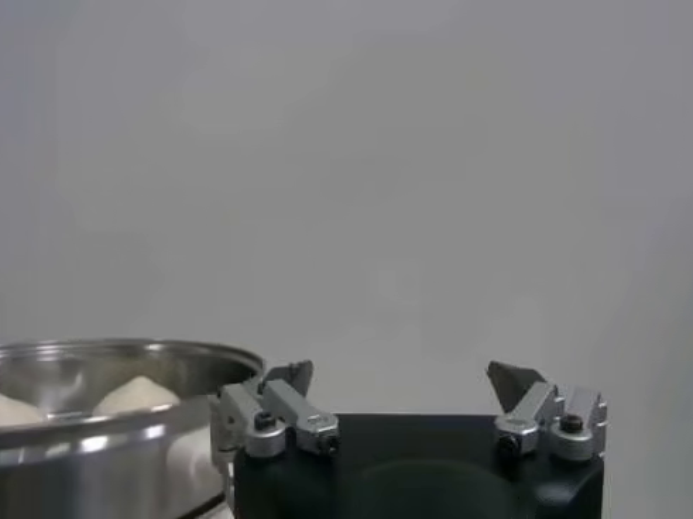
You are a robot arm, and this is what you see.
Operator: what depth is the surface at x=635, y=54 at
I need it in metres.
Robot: Around 0.500 m.
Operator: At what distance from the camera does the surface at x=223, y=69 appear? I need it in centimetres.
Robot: Around 64.3 cm.
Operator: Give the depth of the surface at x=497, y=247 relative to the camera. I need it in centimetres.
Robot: Around 58.5 cm.
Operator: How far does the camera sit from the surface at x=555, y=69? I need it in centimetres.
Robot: Around 52.9 cm.
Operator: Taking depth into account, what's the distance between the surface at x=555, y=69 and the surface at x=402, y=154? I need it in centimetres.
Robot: Around 20.8 cm.
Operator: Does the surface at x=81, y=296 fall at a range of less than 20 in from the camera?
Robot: No.
